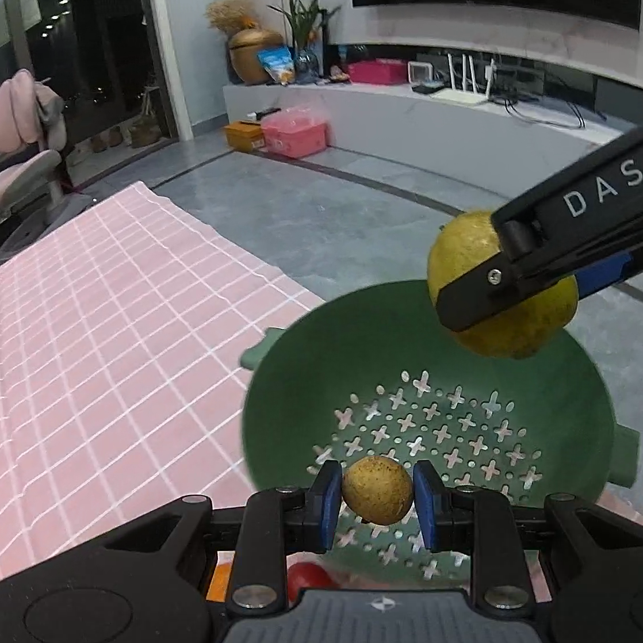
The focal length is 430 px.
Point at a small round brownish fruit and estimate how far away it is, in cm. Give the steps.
Position in the image: (377, 490)
Opposite edges: (378, 455), (378, 524)
Size in pixels = 524 - 455 = 69 px
Physical size ≈ 2.3 cm
Depth = focal length * physical size / size in pixels = 430 * 2.3 / 69 = 14.3 cm
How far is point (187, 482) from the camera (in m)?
0.274
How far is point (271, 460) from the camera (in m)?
0.218
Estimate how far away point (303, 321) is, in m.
0.245
